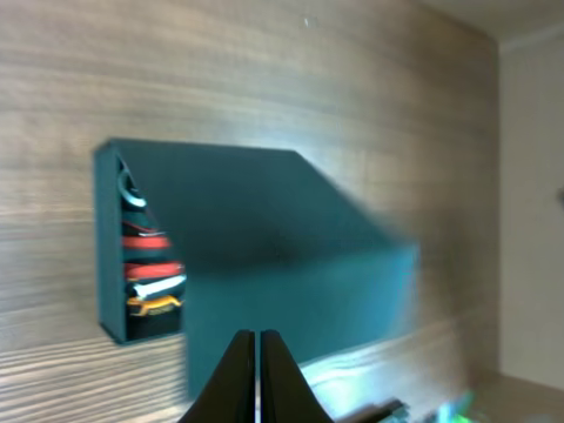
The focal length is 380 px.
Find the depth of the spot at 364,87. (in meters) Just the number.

0.633

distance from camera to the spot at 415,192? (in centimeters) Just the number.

71.2

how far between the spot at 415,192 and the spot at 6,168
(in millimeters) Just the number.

623

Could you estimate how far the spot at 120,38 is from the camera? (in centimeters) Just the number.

40.1

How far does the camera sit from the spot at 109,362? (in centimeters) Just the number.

39.1

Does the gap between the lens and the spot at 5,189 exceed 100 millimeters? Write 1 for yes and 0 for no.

1

